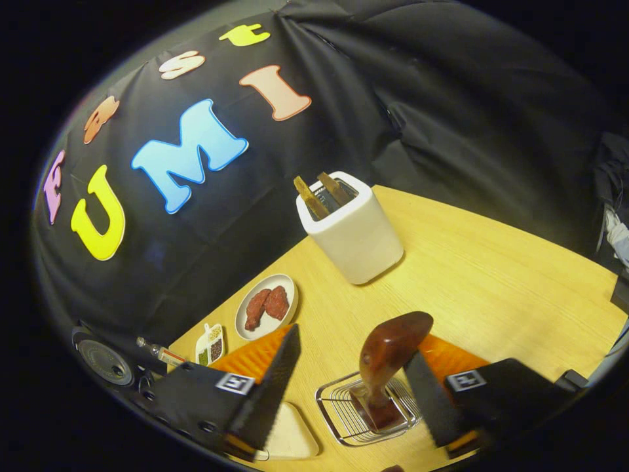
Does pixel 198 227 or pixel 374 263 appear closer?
pixel 374 263

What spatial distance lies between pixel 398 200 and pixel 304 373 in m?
0.486

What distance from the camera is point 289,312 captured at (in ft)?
1.280

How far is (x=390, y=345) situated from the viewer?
0.087 m

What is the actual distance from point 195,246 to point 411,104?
991 mm

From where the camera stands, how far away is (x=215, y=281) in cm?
73.5

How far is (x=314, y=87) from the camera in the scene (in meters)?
0.632

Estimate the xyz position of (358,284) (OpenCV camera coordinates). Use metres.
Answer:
(0.080, 0.102, 0.372)

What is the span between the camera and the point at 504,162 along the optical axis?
444 millimetres

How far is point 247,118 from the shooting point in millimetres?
615

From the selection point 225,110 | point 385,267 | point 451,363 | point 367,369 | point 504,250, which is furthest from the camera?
point 225,110

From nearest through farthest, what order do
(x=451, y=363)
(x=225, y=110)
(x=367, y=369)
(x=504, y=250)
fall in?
(x=451, y=363) < (x=367, y=369) < (x=504, y=250) < (x=225, y=110)

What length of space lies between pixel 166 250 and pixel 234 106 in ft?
2.083

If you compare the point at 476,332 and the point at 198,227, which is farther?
the point at 198,227

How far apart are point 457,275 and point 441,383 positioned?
0.255m

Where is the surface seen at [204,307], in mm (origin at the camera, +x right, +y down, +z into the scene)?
(-468, 328, 743)

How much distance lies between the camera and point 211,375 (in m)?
0.067

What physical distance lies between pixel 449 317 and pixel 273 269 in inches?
19.88

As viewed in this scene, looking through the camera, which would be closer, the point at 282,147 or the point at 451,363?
the point at 451,363

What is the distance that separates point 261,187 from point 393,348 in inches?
27.89

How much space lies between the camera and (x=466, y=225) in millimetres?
308

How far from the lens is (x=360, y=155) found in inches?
30.41

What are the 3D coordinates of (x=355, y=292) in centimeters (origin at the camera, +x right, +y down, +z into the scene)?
(7.2, 11.5, 36.1)
